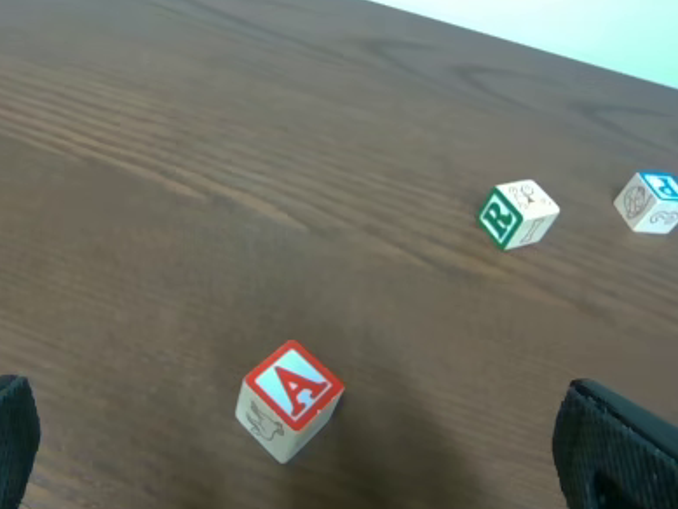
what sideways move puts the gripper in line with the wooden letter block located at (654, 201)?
Right by 23.5 cm
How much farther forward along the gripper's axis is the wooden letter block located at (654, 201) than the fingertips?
Roughly 25.9 cm
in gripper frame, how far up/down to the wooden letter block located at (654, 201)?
Down by 8.4 cm
